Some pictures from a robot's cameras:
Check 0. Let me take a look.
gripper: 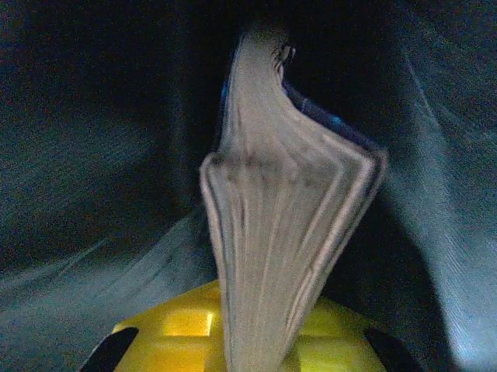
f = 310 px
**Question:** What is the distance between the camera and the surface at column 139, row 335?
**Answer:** 2.4 inches

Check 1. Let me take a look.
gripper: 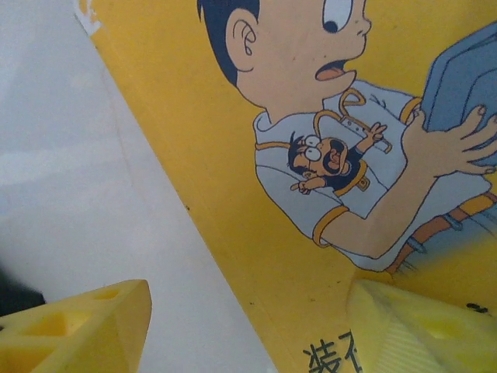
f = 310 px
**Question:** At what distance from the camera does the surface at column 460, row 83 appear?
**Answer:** 2.8 inches

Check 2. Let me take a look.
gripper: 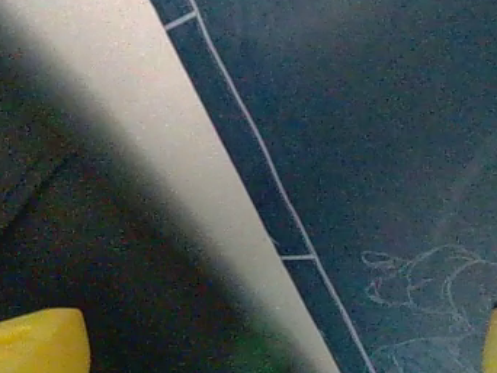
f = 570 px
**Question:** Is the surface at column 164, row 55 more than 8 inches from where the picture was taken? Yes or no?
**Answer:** no

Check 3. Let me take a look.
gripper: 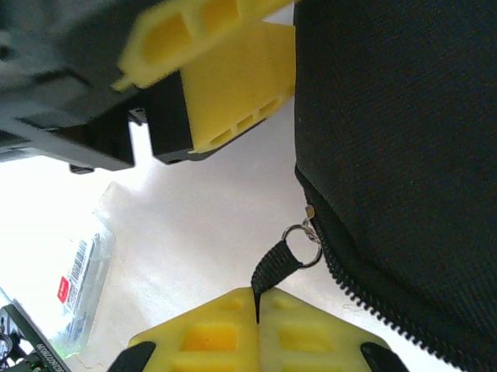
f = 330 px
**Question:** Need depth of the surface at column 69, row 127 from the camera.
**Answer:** 3.0 inches

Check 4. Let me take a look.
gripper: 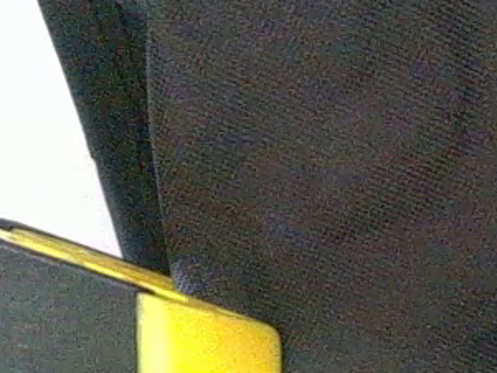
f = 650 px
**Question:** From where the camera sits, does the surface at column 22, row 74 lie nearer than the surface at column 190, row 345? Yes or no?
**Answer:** no

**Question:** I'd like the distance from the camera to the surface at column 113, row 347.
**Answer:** 4.3 inches

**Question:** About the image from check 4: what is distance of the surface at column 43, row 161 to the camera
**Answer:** 11.5 inches

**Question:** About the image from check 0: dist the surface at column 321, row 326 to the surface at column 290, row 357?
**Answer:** 0.4 inches

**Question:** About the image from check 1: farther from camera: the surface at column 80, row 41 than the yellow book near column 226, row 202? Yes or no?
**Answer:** yes

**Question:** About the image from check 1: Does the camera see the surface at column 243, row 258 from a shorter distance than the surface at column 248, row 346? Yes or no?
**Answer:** yes

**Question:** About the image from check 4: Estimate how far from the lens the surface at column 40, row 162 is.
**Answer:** 11.5 inches

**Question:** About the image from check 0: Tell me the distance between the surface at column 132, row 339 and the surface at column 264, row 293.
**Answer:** 1.1 inches

